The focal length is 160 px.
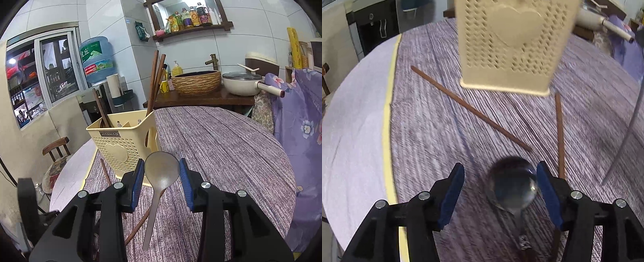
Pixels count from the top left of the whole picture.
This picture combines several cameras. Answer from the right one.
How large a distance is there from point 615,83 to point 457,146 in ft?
1.189

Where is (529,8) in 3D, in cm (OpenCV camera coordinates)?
(4.3, -12.3, 11.9)

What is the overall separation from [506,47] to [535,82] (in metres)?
0.065

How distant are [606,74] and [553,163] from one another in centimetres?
30.5

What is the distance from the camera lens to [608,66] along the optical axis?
30.6cm

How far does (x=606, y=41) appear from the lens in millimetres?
526

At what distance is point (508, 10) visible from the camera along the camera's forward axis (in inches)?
4.91

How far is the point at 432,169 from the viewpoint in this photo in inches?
5.83

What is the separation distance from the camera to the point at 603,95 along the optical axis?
0.225 meters

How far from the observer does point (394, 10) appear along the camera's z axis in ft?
1.602

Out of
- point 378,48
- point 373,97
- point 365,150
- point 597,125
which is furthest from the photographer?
point 378,48

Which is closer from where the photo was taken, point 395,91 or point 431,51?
point 395,91

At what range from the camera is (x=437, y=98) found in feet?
0.683

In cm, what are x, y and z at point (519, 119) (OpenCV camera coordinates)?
(4.4, -1.3, 18.7)

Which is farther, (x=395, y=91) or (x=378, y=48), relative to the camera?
(x=378, y=48)

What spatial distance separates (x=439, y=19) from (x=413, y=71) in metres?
0.730

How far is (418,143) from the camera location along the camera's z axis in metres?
0.165
